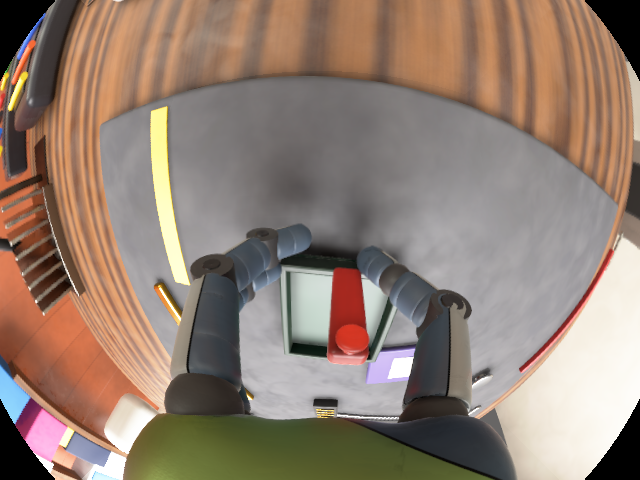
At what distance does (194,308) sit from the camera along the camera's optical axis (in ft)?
0.170

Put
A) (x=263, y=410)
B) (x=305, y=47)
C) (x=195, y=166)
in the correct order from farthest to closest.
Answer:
(x=263, y=410) → (x=195, y=166) → (x=305, y=47)

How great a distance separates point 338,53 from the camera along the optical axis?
0.104m

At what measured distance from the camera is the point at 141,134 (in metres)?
0.121

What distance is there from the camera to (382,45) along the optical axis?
9.8 centimetres

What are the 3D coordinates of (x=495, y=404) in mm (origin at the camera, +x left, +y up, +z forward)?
(-501, -470, 335)

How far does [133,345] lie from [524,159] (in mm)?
681

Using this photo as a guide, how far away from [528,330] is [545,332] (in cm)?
7.4

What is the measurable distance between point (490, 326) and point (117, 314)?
59.1cm

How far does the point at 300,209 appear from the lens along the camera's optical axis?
14.0 cm

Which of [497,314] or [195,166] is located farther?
[497,314]

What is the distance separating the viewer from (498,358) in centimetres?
20.5

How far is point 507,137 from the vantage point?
0.101 meters

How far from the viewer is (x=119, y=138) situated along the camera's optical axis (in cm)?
12.2

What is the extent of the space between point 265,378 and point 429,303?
0.257m

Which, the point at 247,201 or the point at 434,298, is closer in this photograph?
the point at 434,298

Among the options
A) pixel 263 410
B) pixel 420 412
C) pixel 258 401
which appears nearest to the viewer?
pixel 420 412

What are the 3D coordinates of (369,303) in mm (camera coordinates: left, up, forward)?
(-39, -50, 160)

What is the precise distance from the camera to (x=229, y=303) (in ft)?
0.198

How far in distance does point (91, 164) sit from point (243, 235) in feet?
0.803

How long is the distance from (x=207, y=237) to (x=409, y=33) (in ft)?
0.713

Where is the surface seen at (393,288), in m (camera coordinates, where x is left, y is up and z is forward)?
(-0.035, -0.023, 0.096)
